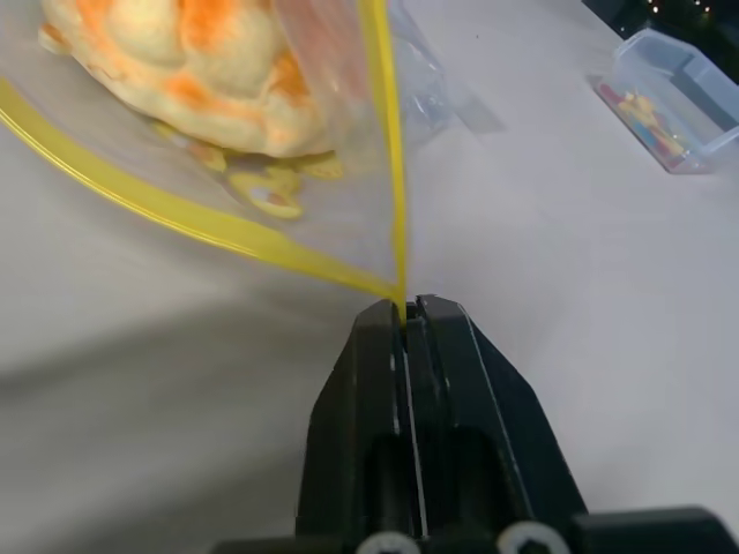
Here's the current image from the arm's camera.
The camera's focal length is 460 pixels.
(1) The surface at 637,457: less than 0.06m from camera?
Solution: No
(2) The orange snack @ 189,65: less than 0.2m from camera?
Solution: Yes
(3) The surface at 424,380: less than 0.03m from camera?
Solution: No
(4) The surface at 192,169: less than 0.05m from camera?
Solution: No
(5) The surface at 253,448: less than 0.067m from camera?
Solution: No
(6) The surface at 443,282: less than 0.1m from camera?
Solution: No
